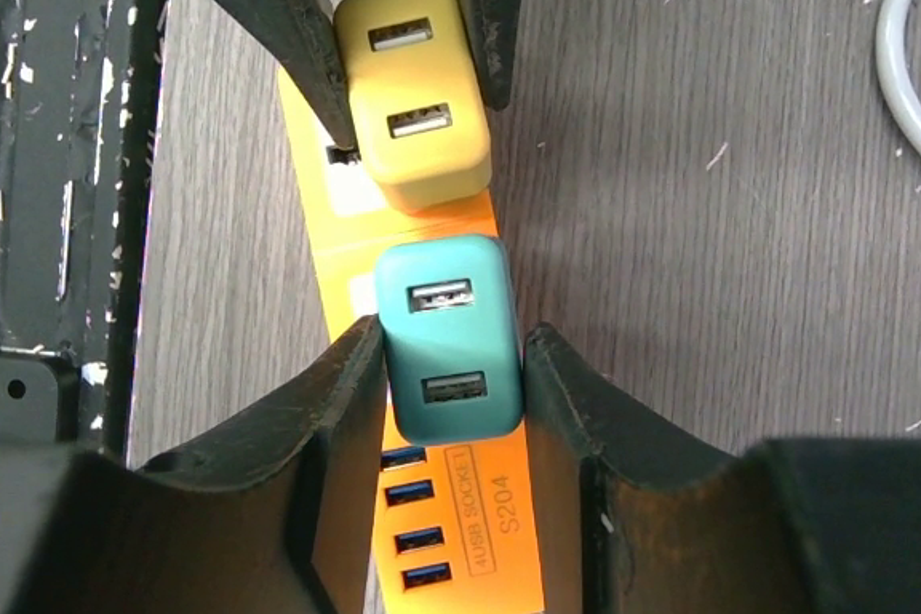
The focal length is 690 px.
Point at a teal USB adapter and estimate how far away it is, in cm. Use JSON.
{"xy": [443, 282], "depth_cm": 13.5}
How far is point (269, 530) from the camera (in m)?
0.063
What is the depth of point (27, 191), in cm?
22.7
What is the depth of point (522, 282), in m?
0.209
